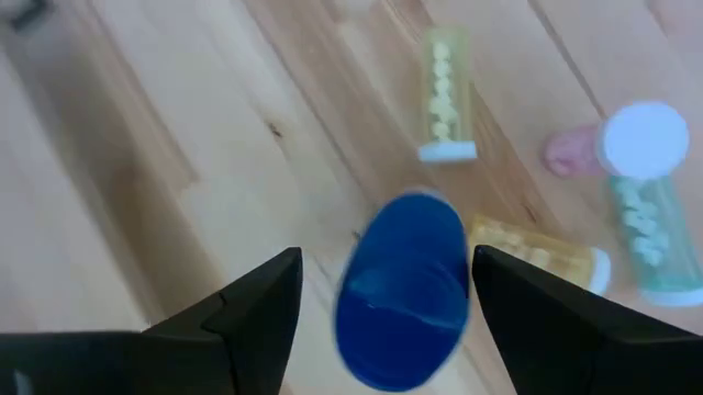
In image coordinates, is the white cap at pixel (643, 142) located right or left of the big rounded blue bottle?
=> Right
Considering only the image's vertical axis, to reach the white cap at pixel (643, 142), which way does the big rounded blue bottle need to move?
=> Up
